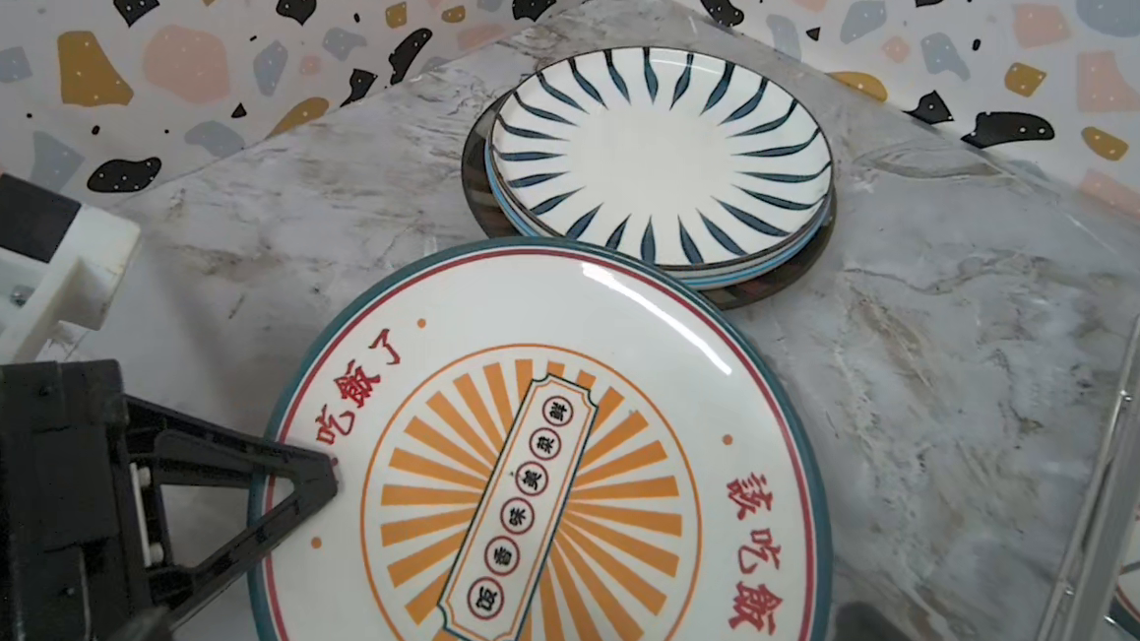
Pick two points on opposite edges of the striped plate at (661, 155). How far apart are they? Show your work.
Real size: about 20.1 cm
Edges: (502, 105), (823, 203)
Size in pixels = sqrt((823 - 502)^2 + (203 - 105)^2) = 336 px
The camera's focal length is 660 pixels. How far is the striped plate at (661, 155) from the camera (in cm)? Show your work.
Depth = focal length * real size / size in pixels = 660 * 20.1 / 336 = 39.5 cm
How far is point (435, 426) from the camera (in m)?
0.27
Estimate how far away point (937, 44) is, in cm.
49.2
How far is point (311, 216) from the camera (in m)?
0.41
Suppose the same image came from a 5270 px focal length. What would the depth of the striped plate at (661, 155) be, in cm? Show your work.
Depth = focal length * real size / size in pixels = 5270 * 20.1 / 336 = 315.3 cm
